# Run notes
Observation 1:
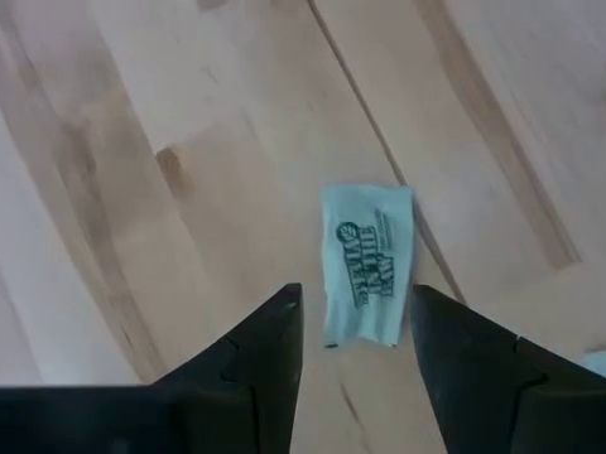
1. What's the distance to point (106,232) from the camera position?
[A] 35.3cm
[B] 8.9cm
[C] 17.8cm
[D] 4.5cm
C
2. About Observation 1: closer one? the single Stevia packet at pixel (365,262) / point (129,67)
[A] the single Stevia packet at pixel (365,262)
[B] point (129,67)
A
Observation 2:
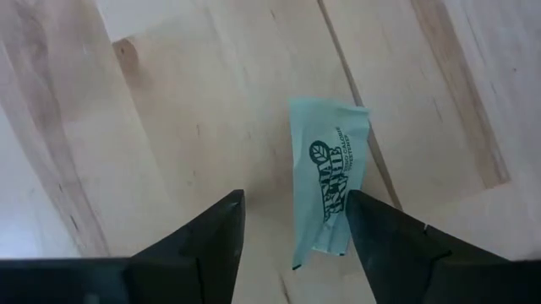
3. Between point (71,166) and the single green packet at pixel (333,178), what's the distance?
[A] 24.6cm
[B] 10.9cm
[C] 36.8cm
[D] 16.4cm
B
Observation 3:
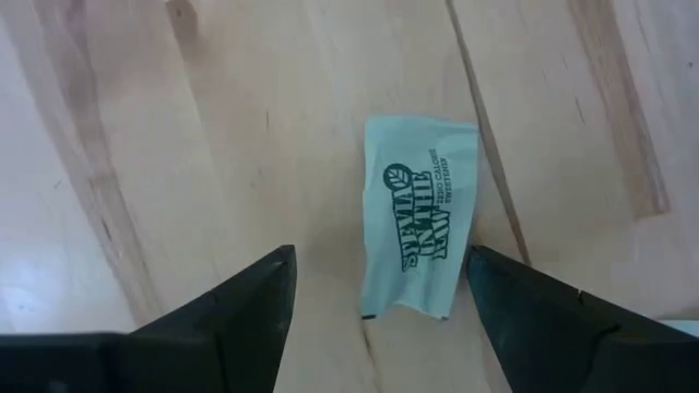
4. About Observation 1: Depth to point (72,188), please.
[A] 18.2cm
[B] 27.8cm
A
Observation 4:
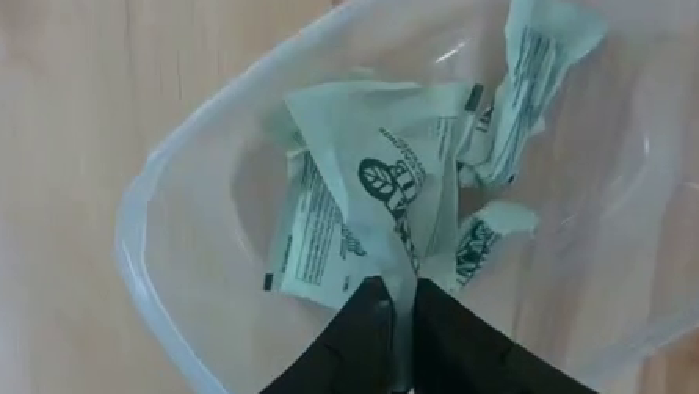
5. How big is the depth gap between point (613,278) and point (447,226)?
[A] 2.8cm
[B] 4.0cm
A
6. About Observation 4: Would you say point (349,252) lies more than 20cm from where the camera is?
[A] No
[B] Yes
A
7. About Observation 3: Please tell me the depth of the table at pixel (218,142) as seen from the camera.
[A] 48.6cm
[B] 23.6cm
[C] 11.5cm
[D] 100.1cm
C
